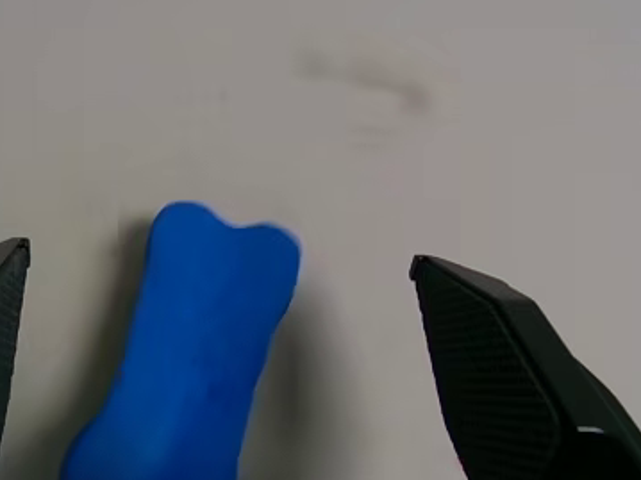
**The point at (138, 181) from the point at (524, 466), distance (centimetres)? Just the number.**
11.4

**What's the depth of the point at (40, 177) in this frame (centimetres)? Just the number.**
16.8

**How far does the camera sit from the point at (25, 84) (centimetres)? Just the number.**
17.3

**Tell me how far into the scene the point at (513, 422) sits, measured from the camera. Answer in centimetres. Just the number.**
10.4

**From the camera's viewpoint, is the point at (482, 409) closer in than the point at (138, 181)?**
Yep

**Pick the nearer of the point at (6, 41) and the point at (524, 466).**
point at (524, 466)

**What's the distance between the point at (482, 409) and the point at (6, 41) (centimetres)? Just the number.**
14.6

